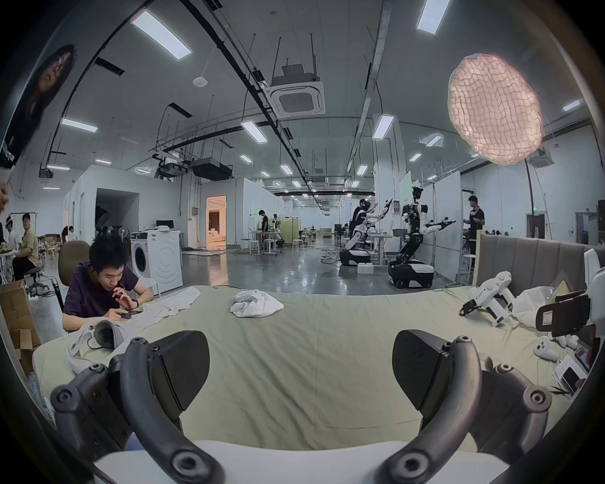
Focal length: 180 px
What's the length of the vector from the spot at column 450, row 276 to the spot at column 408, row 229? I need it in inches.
~43.6 in
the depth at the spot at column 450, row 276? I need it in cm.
~233.9 cm
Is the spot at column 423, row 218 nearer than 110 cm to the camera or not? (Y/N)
N
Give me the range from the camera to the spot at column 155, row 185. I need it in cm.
~528.7 cm
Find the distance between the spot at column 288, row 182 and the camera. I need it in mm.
~7832 mm
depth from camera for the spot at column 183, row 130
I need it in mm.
~5077 mm
